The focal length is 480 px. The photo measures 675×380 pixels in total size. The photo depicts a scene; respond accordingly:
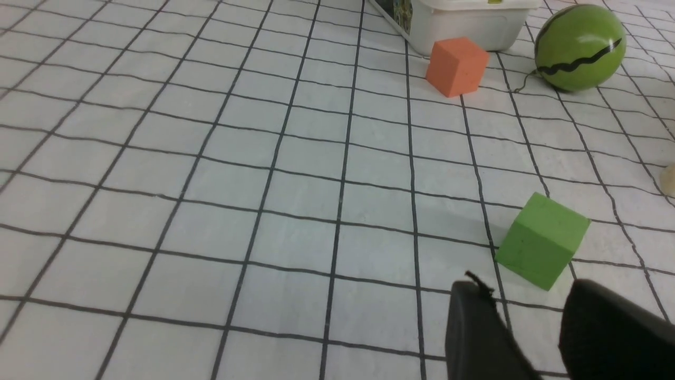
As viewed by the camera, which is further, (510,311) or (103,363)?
(510,311)

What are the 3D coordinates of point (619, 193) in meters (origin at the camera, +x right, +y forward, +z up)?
(0.203, 0.349, 0.002)

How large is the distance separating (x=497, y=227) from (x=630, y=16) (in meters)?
0.516

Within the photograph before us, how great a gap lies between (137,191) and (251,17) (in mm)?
254

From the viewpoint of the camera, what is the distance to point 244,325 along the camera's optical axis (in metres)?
0.229

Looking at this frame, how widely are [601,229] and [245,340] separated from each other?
242 millimetres

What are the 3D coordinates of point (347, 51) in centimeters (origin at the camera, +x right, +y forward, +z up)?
(0.6, 44.5, 13.5)

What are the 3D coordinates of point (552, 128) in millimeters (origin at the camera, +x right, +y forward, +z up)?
(178, 401, 57)

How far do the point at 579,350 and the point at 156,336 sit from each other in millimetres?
180

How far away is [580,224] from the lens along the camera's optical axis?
267 millimetres

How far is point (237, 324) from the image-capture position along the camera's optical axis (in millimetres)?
229

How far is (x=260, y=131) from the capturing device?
34.0 cm

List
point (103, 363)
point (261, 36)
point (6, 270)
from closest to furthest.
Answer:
1. point (103, 363)
2. point (6, 270)
3. point (261, 36)

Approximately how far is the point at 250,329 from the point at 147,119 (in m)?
0.180

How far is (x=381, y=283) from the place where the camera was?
259 mm

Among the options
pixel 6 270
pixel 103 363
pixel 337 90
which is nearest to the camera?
pixel 103 363

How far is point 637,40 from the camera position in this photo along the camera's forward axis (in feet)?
1.902

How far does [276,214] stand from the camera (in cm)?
28.4

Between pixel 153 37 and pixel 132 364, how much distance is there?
0.299 metres

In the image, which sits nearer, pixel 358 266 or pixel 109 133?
pixel 358 266

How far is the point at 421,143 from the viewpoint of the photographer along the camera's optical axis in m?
0.358

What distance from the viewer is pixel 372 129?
0.362 meters

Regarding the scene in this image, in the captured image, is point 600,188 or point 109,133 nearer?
point 109,133
